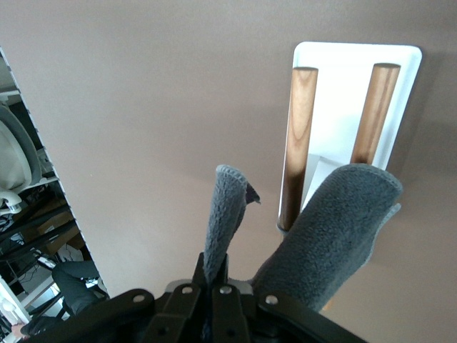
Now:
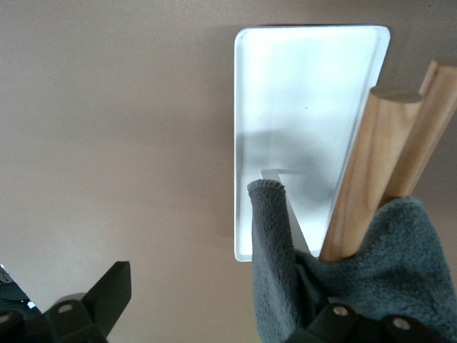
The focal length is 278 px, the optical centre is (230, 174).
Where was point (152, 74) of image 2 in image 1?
[227, 80]
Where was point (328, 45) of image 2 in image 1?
[372, 61]
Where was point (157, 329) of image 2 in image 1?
hidden
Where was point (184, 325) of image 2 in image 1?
hidden
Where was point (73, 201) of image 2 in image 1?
[148, 181]
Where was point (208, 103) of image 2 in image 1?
[269, 105]
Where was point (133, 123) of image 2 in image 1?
[206, 119]
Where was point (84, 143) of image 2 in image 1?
[165, 133]
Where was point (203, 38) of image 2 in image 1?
[271, 54]
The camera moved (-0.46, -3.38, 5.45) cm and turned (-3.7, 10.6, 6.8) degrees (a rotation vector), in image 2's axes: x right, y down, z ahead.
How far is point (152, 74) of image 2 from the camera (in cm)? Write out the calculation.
Same point in image 1: (227, 80)
Lens distortion: small
With the camera's turn undone = (227, 80) rotated by (3.7, -10.6, -6.8) degrees = (161, 61)
Disparity in y = 61 - 74 = -13 px
Pixels from centre = 61 - 174 = -113 px
Depth = (focal length · move down - pixels from centre · move ahead) / disparity = (278 · (-3.38) - (-113) · 5.45) / (-13) = (-939.64 - (-615.85)) / (-13) = -323.79 / (-13) = 24.9 cm
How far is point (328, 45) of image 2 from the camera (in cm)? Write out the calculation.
Same point in image 1: (372, 61)
Lens distortion: small
With the camera's turn undone = (372, 61) rotated by (3.7, -10.6, -6.8) degrees = (301, 36)
Disparity in x = 301 - 328 = -27 px
Pixels from centre = 301 - 230 = 71 px
Depth = (focal length · move right - pixels from centre · move ahead) / disparity = (278 · (-0.46) - 71 · 5.45) / (-27) = (-127.88 - 386.95) / (-27) = -514.83 / (-27) = 19.1 cm
